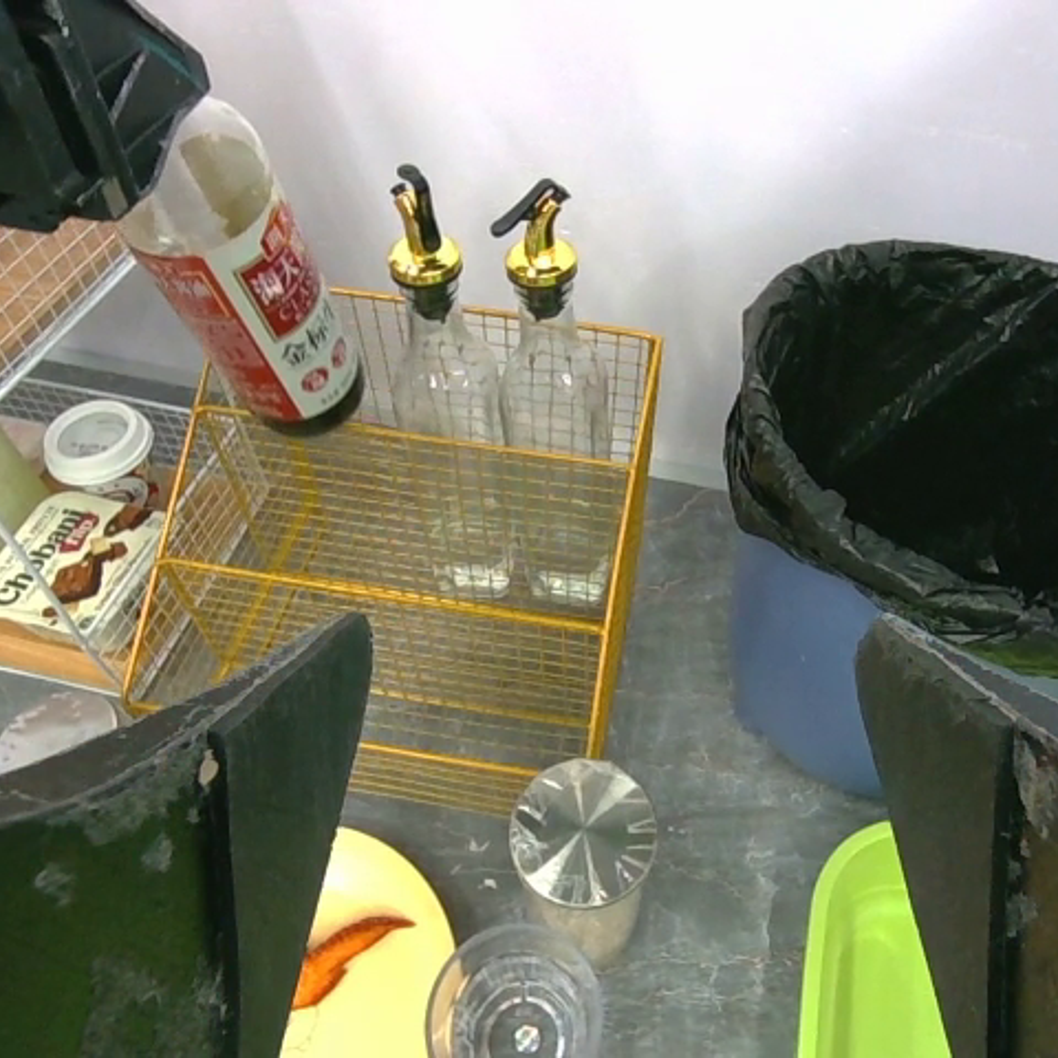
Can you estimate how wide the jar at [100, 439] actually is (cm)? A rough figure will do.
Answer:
7 centimetres
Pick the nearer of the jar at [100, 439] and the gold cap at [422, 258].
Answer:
The gold cap sits closer.
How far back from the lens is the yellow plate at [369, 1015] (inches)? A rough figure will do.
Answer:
Somewhere near 19 inches.
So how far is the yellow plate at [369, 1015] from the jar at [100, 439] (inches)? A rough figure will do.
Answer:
Roughly 17 inches.
